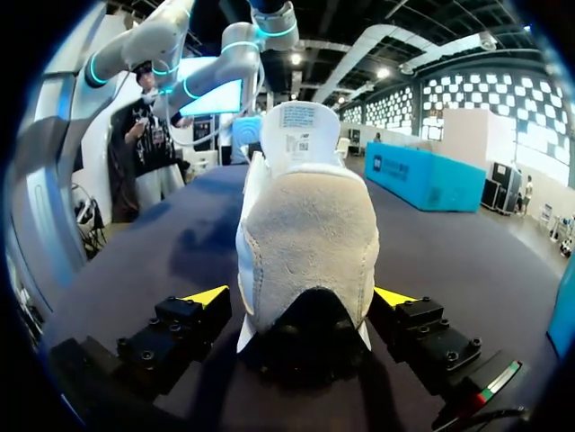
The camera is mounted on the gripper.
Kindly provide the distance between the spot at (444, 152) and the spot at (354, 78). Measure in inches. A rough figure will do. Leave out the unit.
169

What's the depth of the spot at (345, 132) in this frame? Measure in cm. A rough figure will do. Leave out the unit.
645

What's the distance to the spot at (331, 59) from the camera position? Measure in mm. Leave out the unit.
4455

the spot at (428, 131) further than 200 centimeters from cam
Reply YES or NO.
YES

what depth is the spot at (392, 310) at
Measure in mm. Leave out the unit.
79

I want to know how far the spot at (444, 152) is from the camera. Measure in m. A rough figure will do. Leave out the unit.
4.21

